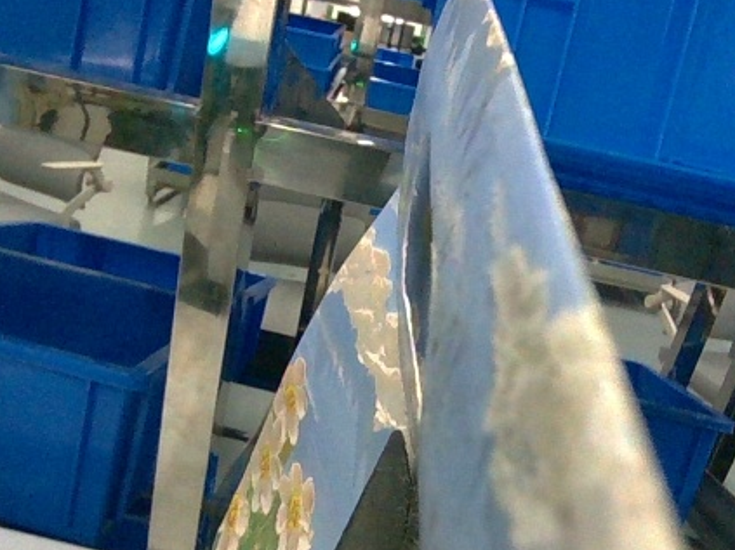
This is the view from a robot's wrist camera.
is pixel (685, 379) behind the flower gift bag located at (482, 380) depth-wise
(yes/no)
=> Yes.
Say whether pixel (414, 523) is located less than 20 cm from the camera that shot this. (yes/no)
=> Yes.
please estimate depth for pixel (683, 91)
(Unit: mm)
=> 396 mm.
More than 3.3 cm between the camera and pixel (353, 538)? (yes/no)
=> Yes.
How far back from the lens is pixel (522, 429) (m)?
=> 0.064 m.
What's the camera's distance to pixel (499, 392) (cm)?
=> 7.0 cm.
